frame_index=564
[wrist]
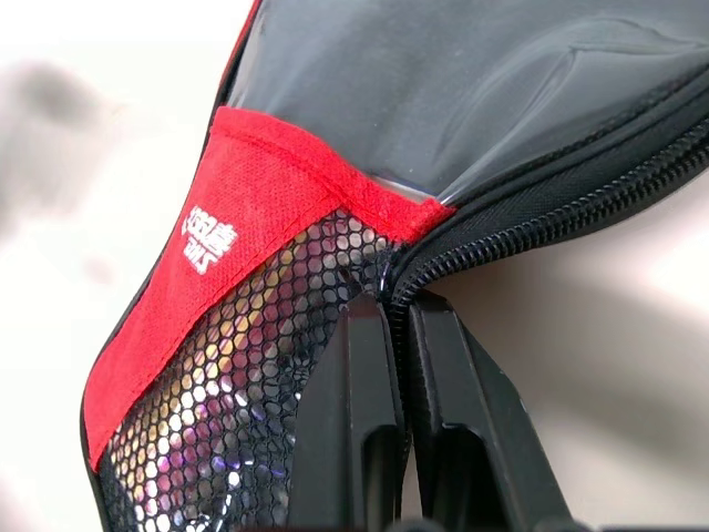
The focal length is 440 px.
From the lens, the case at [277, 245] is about 0.11m away.
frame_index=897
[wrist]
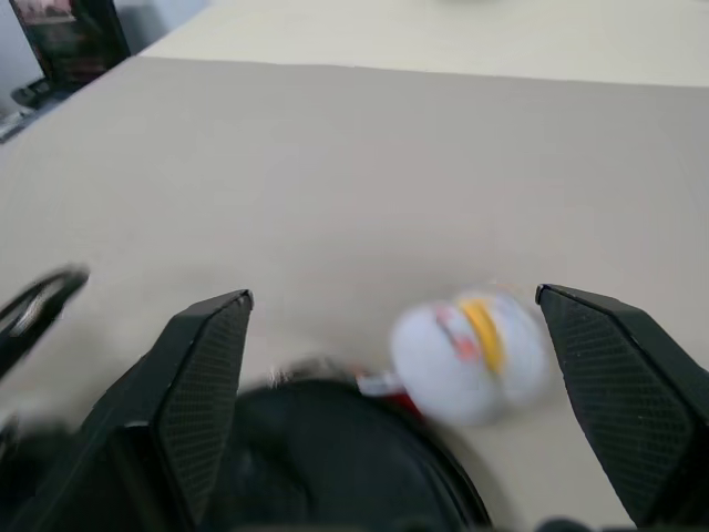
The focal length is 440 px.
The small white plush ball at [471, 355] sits 0.19m from the camera.
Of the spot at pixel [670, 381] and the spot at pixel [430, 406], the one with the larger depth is the spot at pixel [430, 406].
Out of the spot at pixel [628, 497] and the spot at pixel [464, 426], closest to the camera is the spot at pixel [628, 497].
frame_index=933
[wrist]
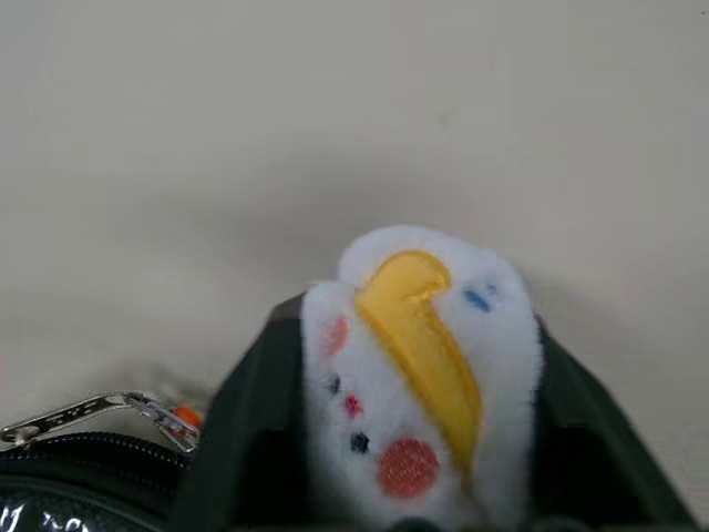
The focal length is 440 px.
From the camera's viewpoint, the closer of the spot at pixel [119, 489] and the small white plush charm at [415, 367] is the small white plush charm at [415, 367].
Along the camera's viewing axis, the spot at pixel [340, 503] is 0.06m out.
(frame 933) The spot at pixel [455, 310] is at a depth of 0.07m.
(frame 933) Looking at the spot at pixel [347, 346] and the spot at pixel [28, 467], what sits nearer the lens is the spot at pixel [347, 346].
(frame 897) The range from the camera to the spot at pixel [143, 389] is 0.06m.
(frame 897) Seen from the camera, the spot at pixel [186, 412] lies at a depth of 0.07m.
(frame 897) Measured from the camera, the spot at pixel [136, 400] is 0.06m away.
